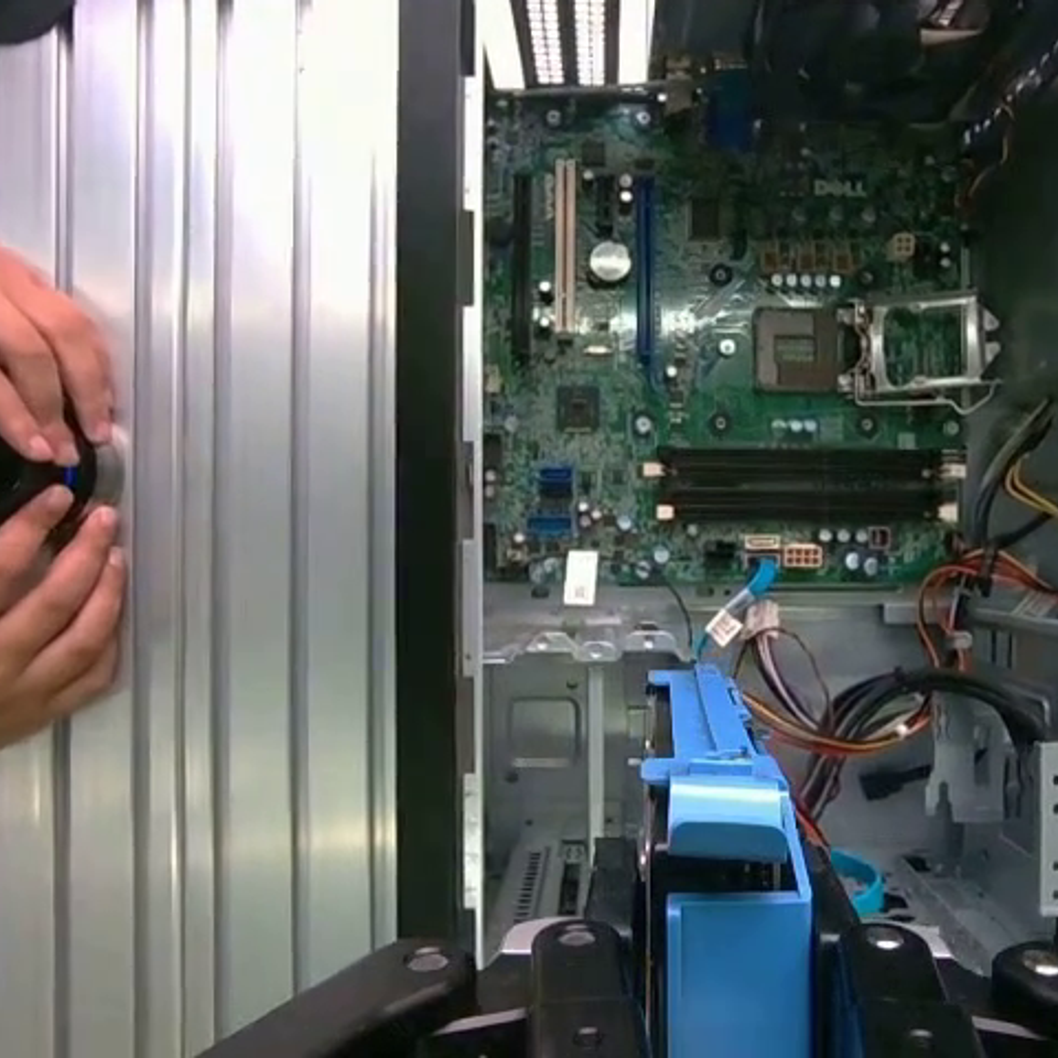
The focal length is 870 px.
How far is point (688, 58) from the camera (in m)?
0.40
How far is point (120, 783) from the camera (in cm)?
44.2
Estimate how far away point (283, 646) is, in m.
0.45
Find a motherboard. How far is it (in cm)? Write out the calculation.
Pixel: (735, 329)
Opposite edges: (732, 104), (732, 583)
Apparent span = 583 − 104 = 479 px
True span ≈ 23.6 cm
Depth = focal length × true span ÷ apparent span = 870 × 23.6 ÷ 479 = 42.9 cm
